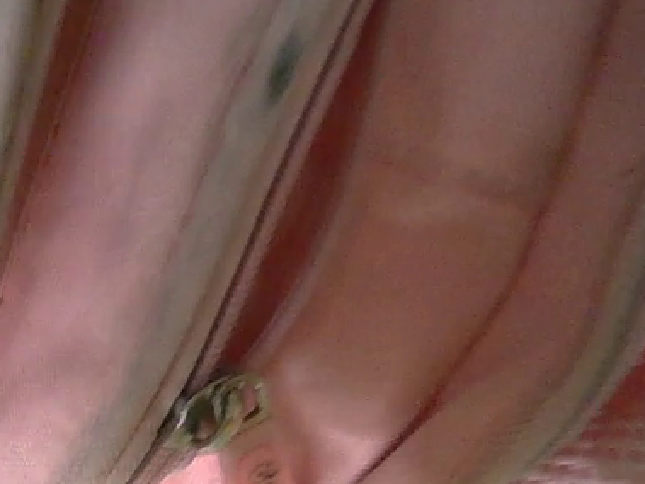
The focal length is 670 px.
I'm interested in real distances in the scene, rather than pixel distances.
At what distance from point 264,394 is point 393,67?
58mm

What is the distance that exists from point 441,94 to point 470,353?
44 millimetres

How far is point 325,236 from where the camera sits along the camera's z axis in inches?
4.52

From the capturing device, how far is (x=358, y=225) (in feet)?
0.38

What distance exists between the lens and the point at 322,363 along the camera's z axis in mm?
118

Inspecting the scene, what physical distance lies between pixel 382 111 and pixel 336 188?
14 millimetres

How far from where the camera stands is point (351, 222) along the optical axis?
0.378 feet

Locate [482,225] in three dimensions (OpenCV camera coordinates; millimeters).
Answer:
(26, -2, 115)

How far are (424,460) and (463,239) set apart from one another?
0.04m

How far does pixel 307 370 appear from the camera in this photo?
0.387ft

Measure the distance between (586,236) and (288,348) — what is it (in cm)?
5.2

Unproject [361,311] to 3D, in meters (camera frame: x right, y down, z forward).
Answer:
(0.007, 0.012, 0.118)

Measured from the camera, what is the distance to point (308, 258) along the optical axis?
115 mm

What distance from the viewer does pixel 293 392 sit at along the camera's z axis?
0.387 feet

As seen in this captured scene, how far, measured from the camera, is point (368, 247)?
4.58 inches

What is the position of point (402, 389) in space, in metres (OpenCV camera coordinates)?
(0.014, 0.026, 0.120)

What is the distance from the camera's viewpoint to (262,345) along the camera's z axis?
11.5 centimetres

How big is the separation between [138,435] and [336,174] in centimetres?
5.3
